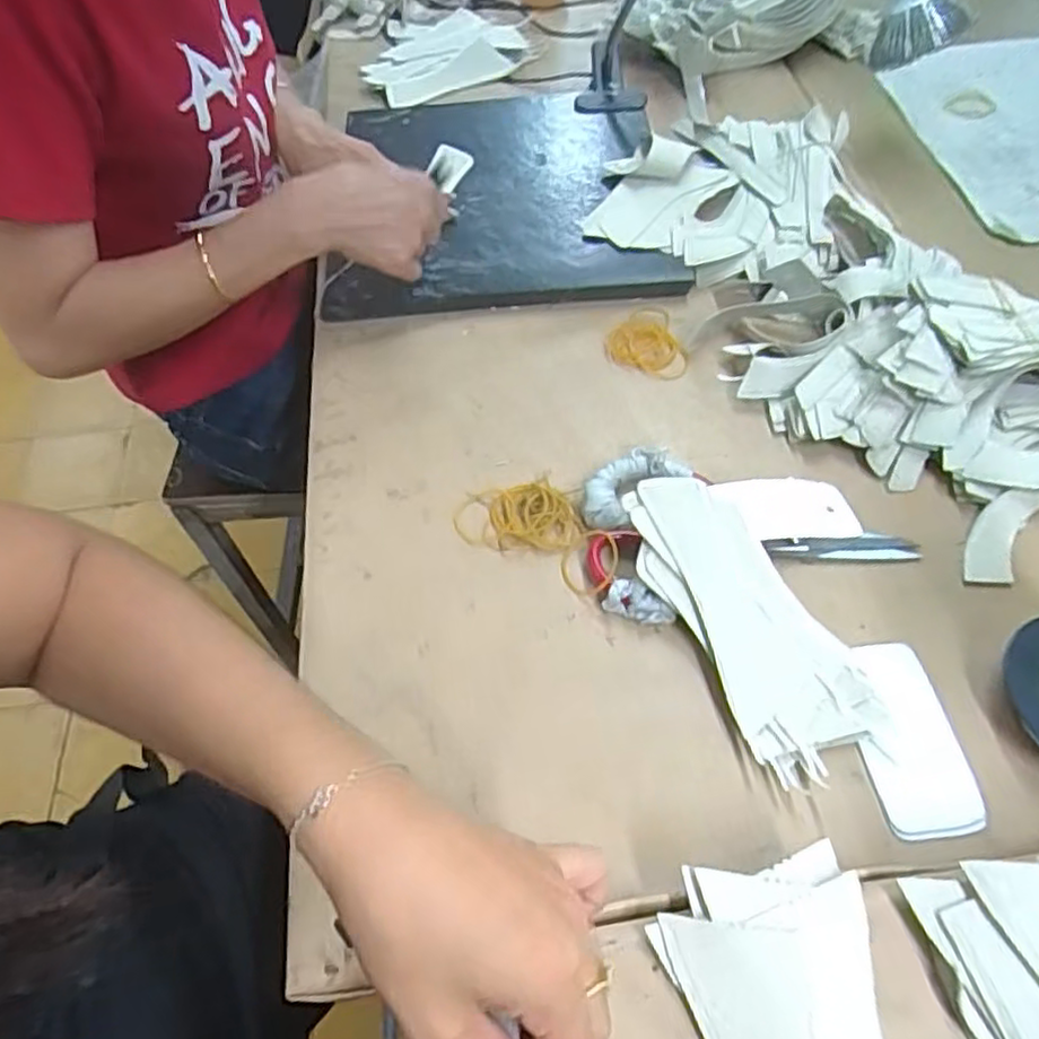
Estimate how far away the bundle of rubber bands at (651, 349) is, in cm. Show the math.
Edge pixels: (604, 347), (683, 348)
Physical size ≈ 6.4 cm
Size in pixels = √((683 - 604)² + (348 - 347)²) = 79 px
Focal length ≈ 740 px
Depth = focal length · physical size / size in pixels = 740 · 6.4 / 79 = 59.9 cm
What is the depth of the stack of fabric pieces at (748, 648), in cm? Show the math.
Edge pixels: (639, 482), (824, 779)
Physical size ≈ 20.9 cm
Size in pixels = √((824 - 639)² + (779 - 482)²) = 350 px
Depth = focal length · physical size / size in pixels = 740 · 20.9 / 350 = 44.2 cm
